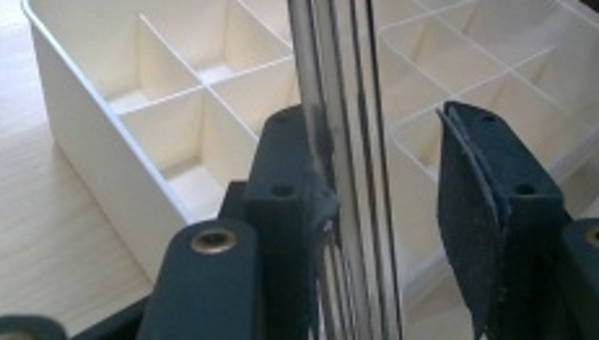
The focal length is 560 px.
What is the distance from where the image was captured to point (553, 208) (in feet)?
0.247

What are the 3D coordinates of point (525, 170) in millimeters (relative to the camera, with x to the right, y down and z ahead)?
(33, 0, 81)

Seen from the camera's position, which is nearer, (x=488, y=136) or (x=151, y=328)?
(x=151, y=328)

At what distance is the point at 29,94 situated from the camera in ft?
0.969

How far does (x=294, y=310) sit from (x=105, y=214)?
0.193 m

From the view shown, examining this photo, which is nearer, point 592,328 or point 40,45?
point 592,328

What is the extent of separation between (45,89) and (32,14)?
4.2 cm

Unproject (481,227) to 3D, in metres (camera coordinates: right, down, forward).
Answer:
(0.027, 0.008, 0.082)

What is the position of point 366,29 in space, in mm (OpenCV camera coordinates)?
(10, -20, 78)

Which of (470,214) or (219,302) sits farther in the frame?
(470,214)

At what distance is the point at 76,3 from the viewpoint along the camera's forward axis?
0.255 m

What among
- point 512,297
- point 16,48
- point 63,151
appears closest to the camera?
point 512,297

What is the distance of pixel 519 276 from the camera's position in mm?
78

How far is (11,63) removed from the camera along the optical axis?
0.308 metres

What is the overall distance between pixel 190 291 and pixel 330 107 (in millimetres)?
32

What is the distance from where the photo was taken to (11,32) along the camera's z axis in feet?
1.060

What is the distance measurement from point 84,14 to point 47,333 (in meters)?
0.231

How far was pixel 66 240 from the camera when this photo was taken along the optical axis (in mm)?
246

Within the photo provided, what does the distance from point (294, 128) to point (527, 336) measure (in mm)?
49

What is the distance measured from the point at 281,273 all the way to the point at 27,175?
22.1 cm

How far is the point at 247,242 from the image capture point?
0.235ft

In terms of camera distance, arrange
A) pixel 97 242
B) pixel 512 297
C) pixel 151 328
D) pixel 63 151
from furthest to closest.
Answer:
pixel 63 151, pixel 97 242, pixel 512 297, pixel 151 328

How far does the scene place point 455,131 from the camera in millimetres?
97
